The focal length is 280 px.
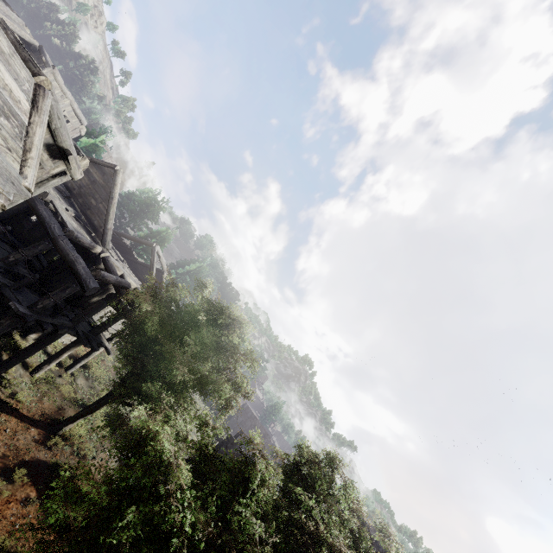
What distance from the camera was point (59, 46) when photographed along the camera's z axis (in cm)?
5691

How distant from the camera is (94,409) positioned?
12094 millimetres

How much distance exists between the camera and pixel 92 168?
1606 cm

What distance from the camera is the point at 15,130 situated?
4848 millimetres

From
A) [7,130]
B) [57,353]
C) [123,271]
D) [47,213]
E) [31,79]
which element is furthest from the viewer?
[123,271]

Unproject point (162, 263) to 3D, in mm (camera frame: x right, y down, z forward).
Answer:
(-11275, -1243, 27438)

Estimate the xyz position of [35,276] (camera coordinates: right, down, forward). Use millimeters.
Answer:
(-9499, 17, 10914)

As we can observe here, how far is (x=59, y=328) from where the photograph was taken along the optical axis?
1200 cm

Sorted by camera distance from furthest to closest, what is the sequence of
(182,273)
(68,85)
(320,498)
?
(68,85) > (182,273) > (320,498)

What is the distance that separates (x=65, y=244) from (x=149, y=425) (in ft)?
32.2

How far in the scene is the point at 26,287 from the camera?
1184cm

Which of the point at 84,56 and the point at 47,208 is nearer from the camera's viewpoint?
the point at 47,208

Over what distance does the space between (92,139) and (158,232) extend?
11.3 m

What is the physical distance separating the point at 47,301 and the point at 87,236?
4.48 m

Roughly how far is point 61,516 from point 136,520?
101 centimetres

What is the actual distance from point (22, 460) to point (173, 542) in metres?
10.0

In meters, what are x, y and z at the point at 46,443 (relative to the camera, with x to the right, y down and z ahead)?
(-9.42, 6.84, 11.31)

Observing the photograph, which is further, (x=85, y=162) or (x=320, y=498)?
(x=320, y=498)

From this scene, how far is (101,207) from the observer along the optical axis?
15203 millimetres

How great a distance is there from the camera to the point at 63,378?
49.5 feet

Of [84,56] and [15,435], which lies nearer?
[15,435]

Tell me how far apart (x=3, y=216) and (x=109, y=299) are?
6564 millimetres

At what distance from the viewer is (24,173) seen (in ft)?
16.1
